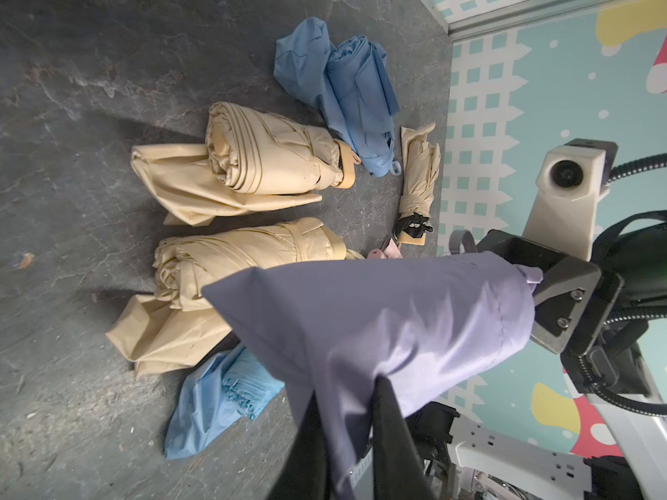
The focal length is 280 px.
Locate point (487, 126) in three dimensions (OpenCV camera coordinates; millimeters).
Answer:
(371, -278, 645)

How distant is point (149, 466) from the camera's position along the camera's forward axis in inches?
9.50

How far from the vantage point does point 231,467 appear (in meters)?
0.31

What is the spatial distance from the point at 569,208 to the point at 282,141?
0.761ft

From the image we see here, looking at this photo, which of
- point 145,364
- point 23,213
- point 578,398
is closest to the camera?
point 23,213

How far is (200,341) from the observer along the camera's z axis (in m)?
0.23

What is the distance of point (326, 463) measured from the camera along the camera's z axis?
0.07m

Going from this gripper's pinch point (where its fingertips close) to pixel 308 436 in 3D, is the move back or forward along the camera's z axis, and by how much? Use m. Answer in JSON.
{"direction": "back", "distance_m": 0.024}

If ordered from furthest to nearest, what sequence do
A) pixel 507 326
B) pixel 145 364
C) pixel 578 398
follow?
pixel 578 398 → pixel 145 364 → pixel 507 326

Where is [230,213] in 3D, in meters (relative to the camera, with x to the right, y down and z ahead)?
(-0.084, -0.028, 0.235)

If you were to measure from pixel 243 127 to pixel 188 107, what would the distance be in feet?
0.17

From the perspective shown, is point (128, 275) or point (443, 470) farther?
point (443, 470)

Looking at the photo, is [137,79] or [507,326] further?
[137,79]

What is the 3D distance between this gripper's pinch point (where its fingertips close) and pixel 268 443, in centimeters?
31.1

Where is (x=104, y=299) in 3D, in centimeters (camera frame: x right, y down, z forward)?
(-15.6, 3.1, 20.1)

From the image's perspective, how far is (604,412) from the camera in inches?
11.20

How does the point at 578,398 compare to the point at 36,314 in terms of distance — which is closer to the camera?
the point at 36,314

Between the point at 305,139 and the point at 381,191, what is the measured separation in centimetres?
22.8

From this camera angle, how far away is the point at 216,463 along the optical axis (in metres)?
0.29

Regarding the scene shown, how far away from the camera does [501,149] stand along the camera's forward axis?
24.96 inches

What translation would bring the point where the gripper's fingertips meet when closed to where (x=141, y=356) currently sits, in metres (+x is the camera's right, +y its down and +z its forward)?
(-0.133, 0.018, 0.099)

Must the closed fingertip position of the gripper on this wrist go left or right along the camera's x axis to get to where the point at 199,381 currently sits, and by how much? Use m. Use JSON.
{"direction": "left", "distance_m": 0.114}

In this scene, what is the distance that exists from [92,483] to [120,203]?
18.7 centimetres

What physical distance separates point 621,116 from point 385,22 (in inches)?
19.23

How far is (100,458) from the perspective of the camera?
21.4cm

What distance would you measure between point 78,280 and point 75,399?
0.248 ft

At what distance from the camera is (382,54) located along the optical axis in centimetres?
32.9
